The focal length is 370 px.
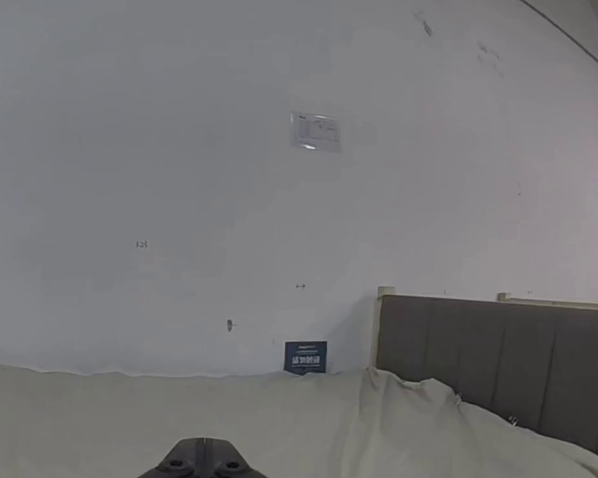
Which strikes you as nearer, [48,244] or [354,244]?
[48,244]

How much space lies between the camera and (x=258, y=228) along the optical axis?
139.2 cm

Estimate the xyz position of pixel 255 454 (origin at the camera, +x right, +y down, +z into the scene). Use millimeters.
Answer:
(-65, 399, 603)

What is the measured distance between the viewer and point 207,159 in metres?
1.353

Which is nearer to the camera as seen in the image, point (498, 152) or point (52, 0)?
point (52, 0)

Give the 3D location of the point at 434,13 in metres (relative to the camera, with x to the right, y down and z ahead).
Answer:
(0.898, -1.367, 1.954)

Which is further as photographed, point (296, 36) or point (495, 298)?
point (495, 298)

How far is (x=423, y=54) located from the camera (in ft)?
6.053

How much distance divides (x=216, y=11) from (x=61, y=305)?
1.409 metres

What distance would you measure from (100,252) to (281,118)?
2.933ft

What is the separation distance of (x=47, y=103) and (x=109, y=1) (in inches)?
22.46

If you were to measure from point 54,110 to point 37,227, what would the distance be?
0.475 meters

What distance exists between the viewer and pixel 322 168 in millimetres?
1520

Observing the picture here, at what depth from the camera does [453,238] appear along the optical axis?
1.738m

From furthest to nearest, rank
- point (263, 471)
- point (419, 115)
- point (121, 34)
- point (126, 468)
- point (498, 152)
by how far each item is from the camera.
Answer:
1. point (498, 152)
2. point (419, 115)
3. point (121, 34)
4. point (263, 471)
5. point (126, 468)

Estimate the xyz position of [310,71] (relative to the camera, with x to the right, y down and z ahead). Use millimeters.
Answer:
(83, -745, 1565)

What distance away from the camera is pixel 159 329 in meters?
1.212

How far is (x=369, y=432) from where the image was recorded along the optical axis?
0.727 meters

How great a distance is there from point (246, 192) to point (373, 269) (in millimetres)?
616

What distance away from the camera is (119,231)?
120.5 cm

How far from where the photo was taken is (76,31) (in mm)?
1217

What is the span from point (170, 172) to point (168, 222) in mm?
189

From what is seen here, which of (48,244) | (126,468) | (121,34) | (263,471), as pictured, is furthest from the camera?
(121,34)
